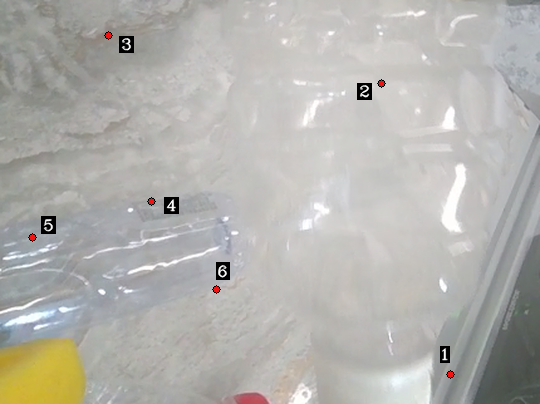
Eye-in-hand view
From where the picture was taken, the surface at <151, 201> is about 30.6 cm away.
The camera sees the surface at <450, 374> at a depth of 36.5 cm.
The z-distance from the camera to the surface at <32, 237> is 27.4 cm.
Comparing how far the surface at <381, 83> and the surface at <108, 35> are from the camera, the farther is the surface at <108, 35>.
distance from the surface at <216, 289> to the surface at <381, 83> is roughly 23.1 cm
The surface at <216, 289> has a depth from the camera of 30.7 cm.
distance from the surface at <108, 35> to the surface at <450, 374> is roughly 34.3 cm
